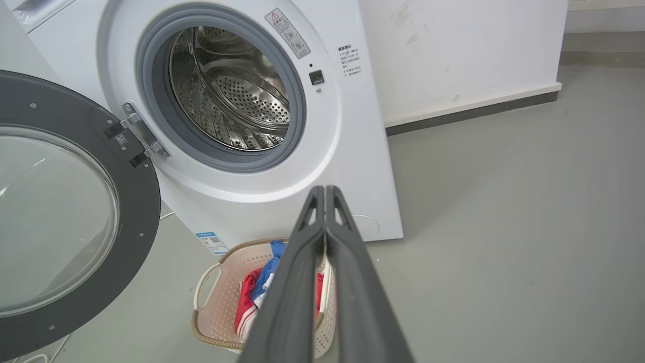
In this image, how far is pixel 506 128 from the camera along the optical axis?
925 mm

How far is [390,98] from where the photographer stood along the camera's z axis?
3.374ft

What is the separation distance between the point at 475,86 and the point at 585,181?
1.637ft

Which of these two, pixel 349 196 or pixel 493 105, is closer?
pixel 349 196

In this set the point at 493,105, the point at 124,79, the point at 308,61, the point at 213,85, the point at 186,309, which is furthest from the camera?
the point at 493,105

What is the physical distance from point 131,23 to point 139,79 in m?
0.104

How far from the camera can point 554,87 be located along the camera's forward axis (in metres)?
0.922

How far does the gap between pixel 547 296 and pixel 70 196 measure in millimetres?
942

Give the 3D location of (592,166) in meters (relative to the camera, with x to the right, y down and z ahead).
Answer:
(0.785, -0.040, 0.676)

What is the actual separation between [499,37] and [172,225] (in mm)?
1525

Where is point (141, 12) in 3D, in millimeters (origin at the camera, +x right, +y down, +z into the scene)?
(-304, -286, 413)

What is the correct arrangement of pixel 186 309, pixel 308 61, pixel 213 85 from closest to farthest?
pixel 308 61 → pixel 186 309 → pixel 213 85

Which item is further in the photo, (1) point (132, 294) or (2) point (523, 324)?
(1) point (132, 294)

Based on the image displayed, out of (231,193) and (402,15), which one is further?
(402,15)

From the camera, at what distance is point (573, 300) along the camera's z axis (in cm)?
46.5

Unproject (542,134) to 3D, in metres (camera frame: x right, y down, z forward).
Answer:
(0.778, -0.158, 0.839)

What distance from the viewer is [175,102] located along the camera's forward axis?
0.577 meters

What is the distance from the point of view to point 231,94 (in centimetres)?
88.5

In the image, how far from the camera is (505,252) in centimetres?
58.3

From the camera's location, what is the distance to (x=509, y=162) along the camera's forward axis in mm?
791

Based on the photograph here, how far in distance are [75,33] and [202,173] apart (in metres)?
0.354

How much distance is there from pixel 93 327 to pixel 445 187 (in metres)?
1.264

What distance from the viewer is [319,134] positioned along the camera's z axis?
51.2 cm
